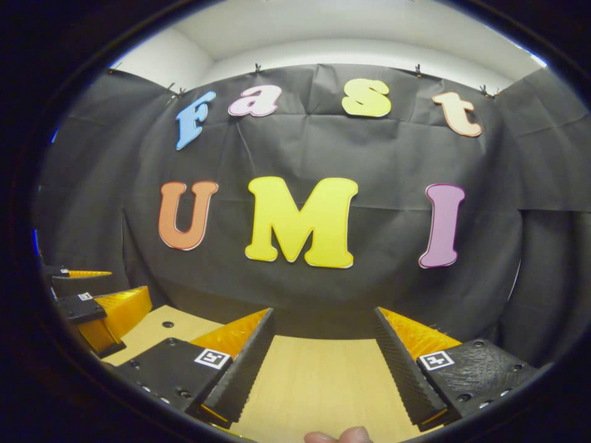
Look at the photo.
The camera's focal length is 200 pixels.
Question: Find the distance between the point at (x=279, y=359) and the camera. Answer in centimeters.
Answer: The point at (x=279, y=359) sits about 49.3 cm away.

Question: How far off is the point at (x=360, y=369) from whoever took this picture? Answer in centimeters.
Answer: About 41.3 cm from the camera.

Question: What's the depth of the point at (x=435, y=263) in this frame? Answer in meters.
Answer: About 0.530 m from the camera.

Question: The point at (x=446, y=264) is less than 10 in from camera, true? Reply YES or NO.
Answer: NO

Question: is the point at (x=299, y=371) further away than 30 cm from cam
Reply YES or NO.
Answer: YES

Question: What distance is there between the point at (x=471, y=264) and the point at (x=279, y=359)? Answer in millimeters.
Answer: It's about 761 mm.

